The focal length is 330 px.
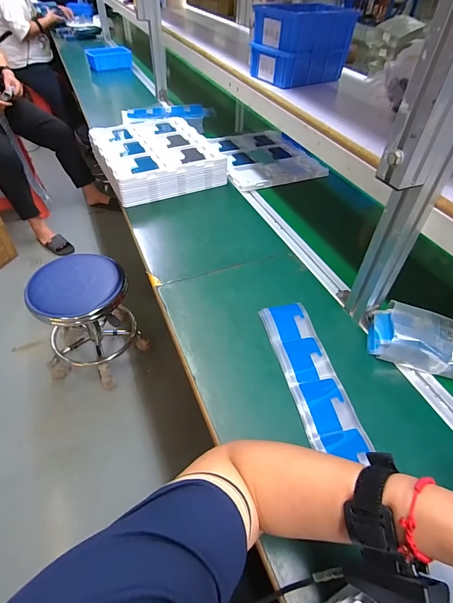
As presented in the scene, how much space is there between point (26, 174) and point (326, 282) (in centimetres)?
171.1

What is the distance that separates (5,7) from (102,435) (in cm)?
236.6

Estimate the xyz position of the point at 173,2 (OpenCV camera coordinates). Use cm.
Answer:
(-24.6, -138.7, 153.3)

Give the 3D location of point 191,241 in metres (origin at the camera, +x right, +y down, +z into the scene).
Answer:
(-0.076, -0.131, 0.715)

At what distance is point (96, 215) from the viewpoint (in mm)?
1943

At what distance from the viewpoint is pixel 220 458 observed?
33.7 cm

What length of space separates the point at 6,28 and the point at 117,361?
6.923 feet

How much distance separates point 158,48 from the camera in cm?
115.8

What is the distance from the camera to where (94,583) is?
0.530 feet

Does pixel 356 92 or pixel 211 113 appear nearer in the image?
pixel 356 92

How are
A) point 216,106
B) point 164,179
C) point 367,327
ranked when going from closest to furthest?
point 367,327 → point 164,179 → point 216,106

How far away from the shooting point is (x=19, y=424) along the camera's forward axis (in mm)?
1133

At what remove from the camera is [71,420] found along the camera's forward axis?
45.16 inches

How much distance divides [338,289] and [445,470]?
0.32 m

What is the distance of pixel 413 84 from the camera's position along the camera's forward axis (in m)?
0.33

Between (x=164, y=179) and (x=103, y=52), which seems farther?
(x=103, y=52)

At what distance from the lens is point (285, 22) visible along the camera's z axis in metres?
0.62

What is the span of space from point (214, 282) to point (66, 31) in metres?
2.26

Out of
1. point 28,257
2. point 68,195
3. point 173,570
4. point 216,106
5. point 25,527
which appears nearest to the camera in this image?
point 173,570

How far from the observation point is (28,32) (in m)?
1.97

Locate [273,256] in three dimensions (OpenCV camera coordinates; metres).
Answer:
(0.095, -0.091, 0.671)

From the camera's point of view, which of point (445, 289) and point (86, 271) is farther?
point (86, 271)

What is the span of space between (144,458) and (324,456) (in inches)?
38.65
